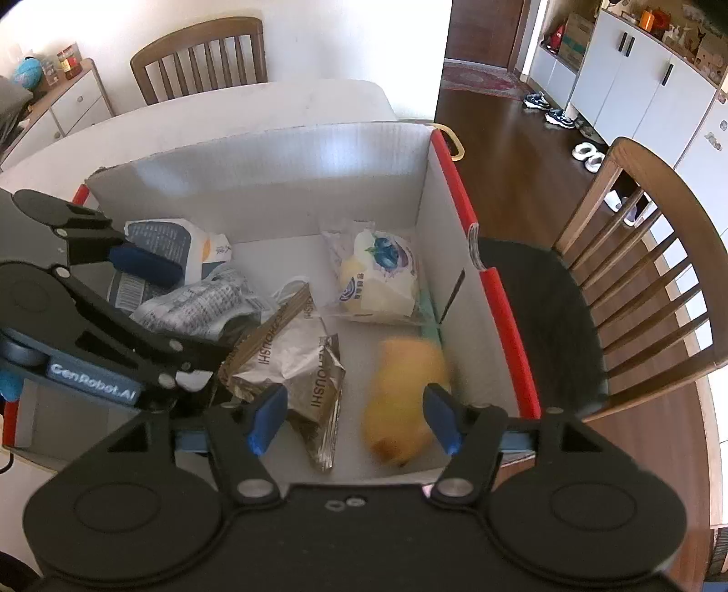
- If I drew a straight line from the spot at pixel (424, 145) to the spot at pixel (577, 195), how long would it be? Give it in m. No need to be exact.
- Around 1.73 m.
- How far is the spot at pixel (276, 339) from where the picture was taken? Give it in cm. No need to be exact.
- Around 19 cm.
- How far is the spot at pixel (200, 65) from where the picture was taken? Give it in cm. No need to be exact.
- Around 84 cm.
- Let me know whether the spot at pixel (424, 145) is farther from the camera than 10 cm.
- Yes.
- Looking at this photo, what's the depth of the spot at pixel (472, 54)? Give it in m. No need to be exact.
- Around 2.08 m.
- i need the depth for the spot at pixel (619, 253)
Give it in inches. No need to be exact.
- Around 21 in.
